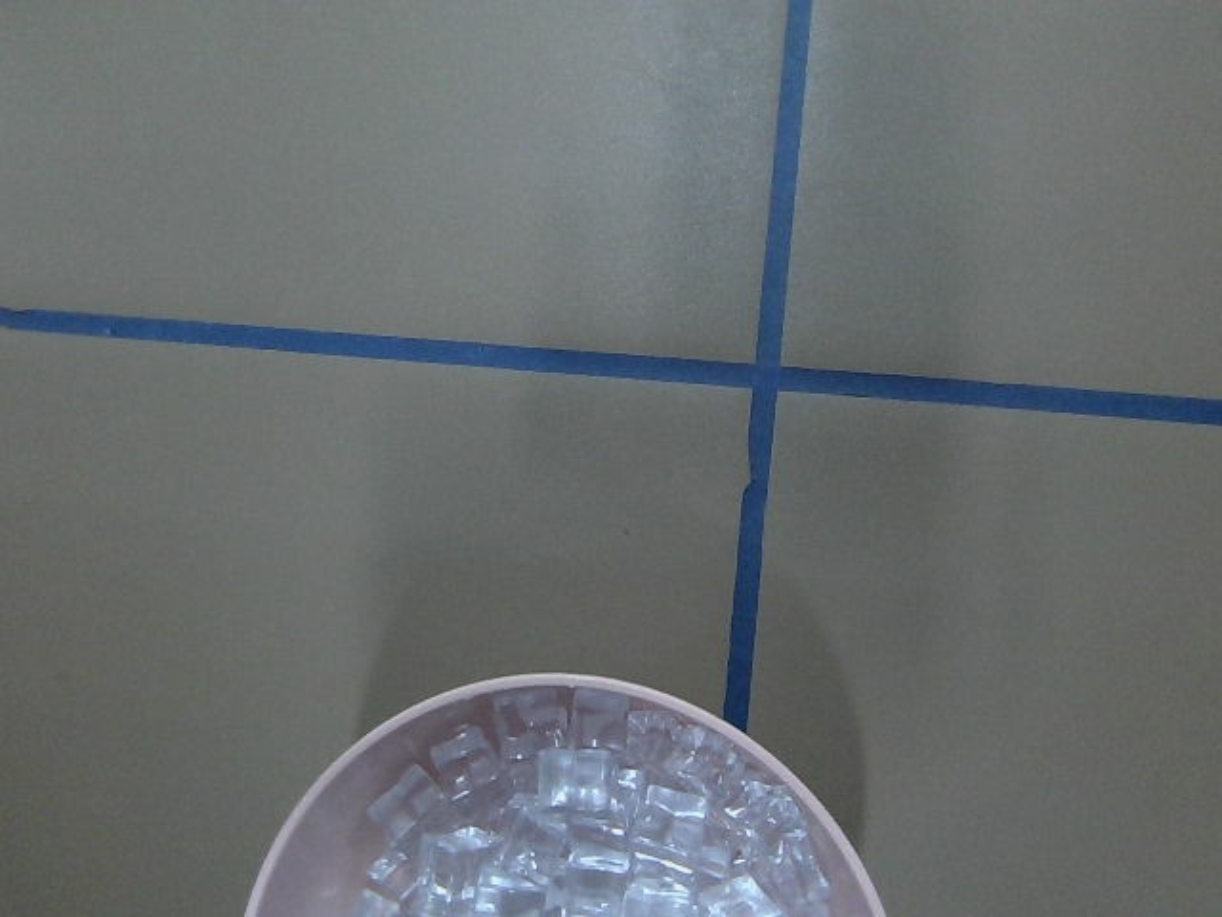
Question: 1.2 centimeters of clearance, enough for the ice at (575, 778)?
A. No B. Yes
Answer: A.

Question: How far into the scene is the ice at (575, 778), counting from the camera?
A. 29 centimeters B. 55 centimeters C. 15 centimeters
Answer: A.

